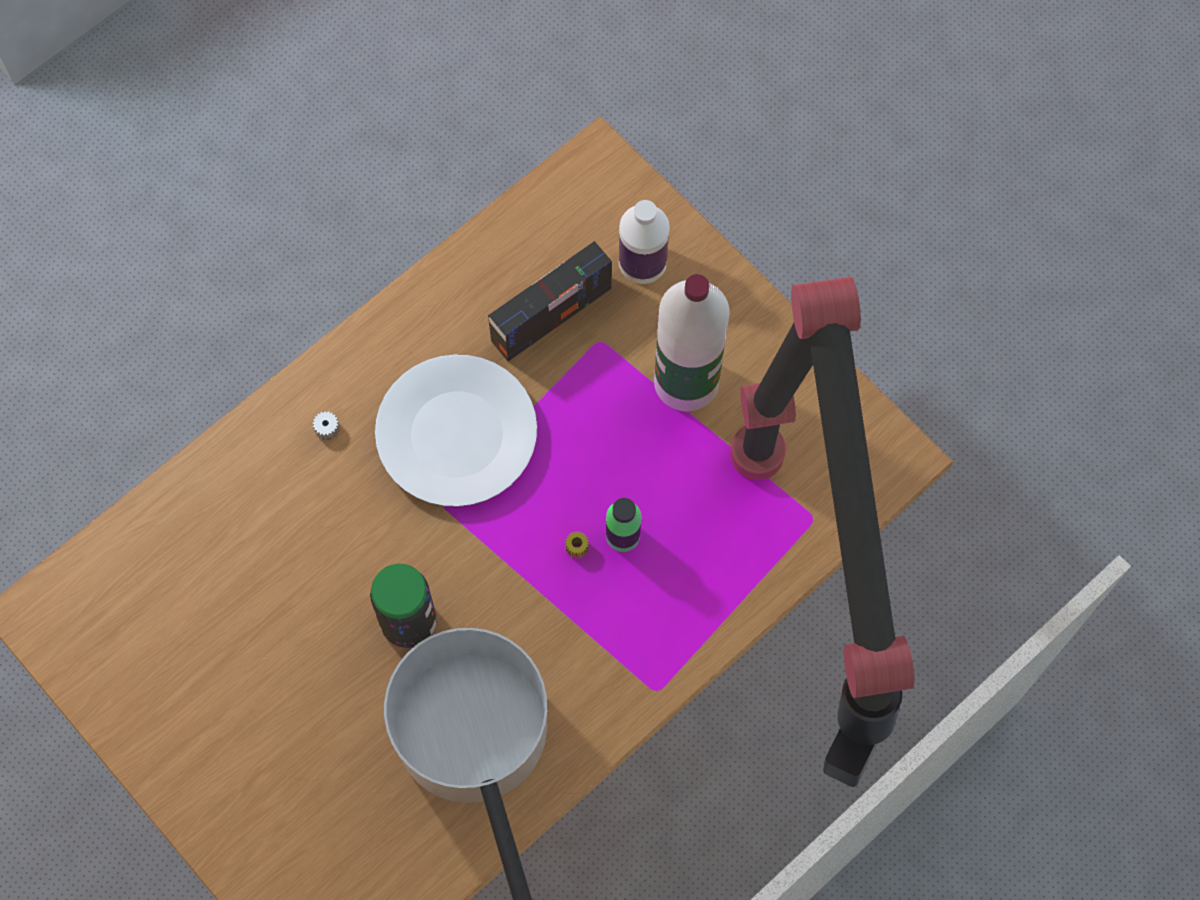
Give me the range from the camera to the gear seen at [577, 539].
Answer:
9.0 ft
Distance, the bottle seen at [643, 243] to the gear seen at [577, 539]?
Answer:
1.3 ft
Which one is farther, camera-wise: point [89, 28] or the box seen at [550, 301]?
Answer:
Point [89, 28]
Say the depth of point [817, 420].
Answer:
9.2 ft
When you look at this photo, can you tell me which of the two, point [809, 285] or the bottle seen at [643, 243], is positioned farther away from the camera that took it?
Answer:
The bottle seen at [643, 243]
